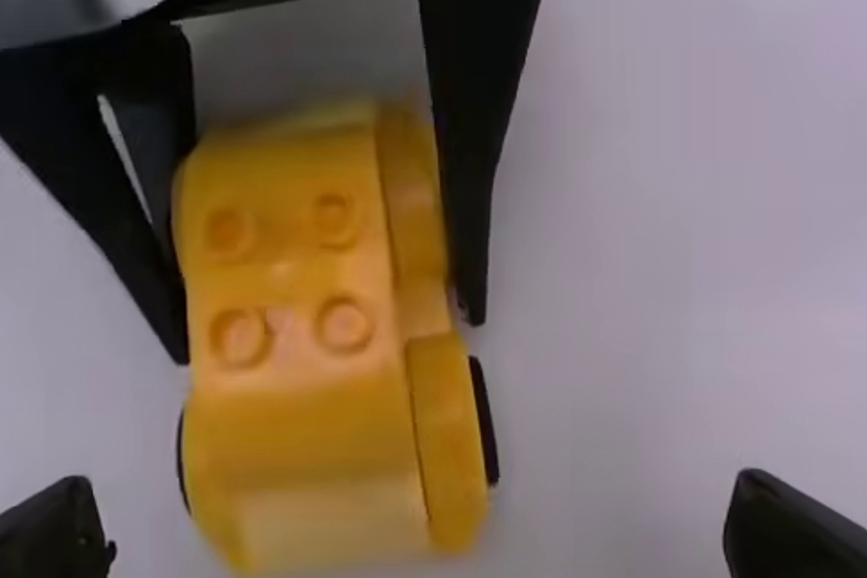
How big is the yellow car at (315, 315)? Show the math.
Real size ≈ 8.2 cm
Edge pixels: (289, 116), (348, 563)
Size in pixels = sqrt((348 - 289)^2 + (563 - 116)^2) = 451 px
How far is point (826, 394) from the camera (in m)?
0.157
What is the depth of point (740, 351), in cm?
16.1
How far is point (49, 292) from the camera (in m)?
0.173
